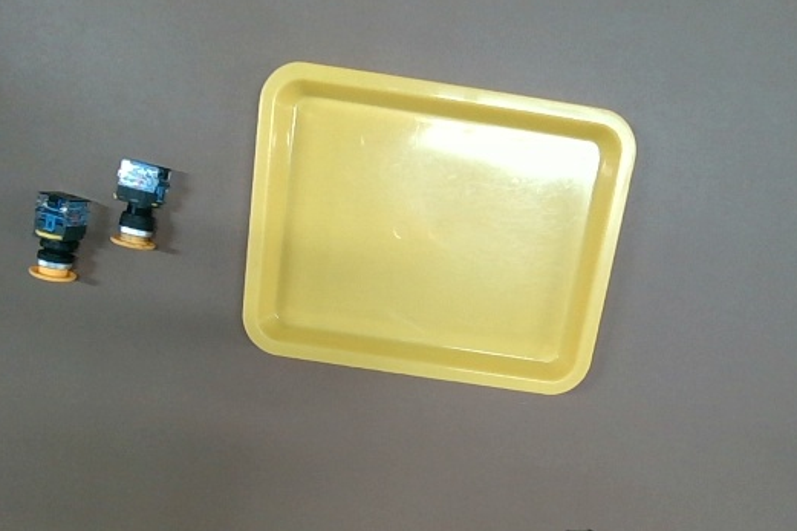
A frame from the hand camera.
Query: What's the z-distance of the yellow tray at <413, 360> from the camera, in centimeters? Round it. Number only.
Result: 57
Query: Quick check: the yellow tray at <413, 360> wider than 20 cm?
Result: Yes
